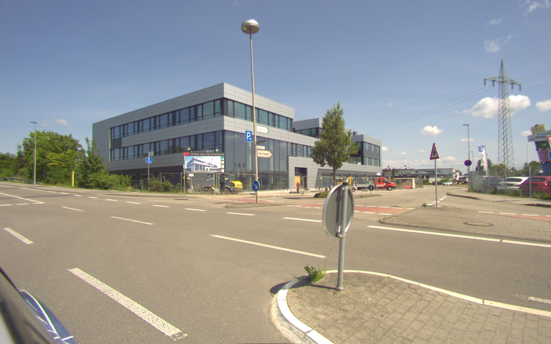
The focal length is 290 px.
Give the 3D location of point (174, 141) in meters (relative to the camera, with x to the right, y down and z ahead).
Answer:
(-15.37, -4.56, 45.76)

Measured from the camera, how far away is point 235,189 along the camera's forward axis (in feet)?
101

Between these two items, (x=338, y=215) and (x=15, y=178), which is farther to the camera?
(x=15, y=178)

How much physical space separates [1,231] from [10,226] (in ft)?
3.70

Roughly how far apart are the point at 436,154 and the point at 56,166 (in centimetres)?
4376

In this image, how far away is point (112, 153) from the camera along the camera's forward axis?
58.7m

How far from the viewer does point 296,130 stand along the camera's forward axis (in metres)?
64.2

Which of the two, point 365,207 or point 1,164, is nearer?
point 365,207

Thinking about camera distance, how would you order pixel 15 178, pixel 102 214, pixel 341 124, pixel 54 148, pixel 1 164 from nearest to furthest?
pixel 102 214, pixel 341 124, pixel 54 148, pixel 15 178, pixel 1 164

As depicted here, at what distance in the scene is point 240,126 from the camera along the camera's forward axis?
41144 millimetres

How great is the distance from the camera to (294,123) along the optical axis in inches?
2524

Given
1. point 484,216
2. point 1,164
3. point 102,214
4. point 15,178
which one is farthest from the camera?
point 1,164

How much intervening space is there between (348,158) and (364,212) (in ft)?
37.3

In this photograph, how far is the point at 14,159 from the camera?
59.0m

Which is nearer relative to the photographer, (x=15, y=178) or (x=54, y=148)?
(x=54, y=148)

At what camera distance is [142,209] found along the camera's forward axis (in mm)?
13938

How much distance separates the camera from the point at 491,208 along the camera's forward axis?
41.5ft

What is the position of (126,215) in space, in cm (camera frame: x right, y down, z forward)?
(-592, 177, 1175)

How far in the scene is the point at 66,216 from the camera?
11.2 metres

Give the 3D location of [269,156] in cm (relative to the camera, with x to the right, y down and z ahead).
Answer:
(-12, -86, 1736)

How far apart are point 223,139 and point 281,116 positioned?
1474 cm

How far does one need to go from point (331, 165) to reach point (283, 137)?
27821mm

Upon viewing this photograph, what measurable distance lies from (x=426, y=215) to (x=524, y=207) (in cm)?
701
